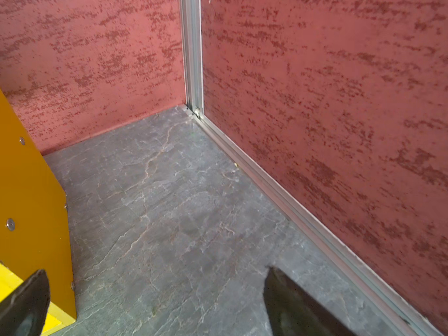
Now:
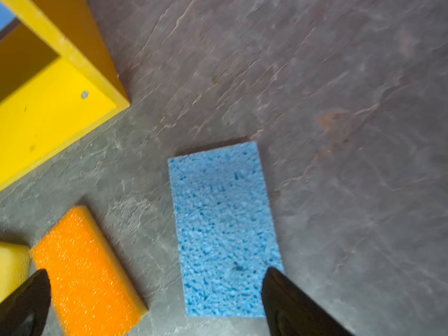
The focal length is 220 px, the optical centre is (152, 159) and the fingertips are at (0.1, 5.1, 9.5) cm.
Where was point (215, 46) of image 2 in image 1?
[157, 275]
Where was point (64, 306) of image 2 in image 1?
out of view
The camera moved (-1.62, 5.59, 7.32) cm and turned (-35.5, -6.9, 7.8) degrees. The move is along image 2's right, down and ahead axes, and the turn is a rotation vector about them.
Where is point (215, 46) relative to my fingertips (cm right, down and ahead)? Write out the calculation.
Same point in image 1: (157, 275)
Lens distortion: small, but non-square pixels can throw off triangulation
Estimated depth ≈ 22.4 cm
Right of the camera ≈ 6.3 cm
Down from the camera ≈ -10.7 cm
Offset = (right, down, depth) - fingertips = (6.3, -10.7, 22.4) - (0.1, 5.1, 9.5) = (6.2, -15.8, 12.9) cm
Would the fingertips close on that exact spot? no
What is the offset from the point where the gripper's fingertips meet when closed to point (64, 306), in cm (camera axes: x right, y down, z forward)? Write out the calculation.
Same point in image 1: out of view, so can't triangulate
Estimated depth ≈ 20.9 cm
Right of the camera ≈ -8.4 cm
Down from the camera ≈ 13.1 cm
Offset = (right, down, depth) - fingertips = (-8.4, 13.1, 20.9) - (0.1, 5.1, 9.5) = (-8.5, 8.0, 11.4) cm
Would the fingertips close on that exact spot? no
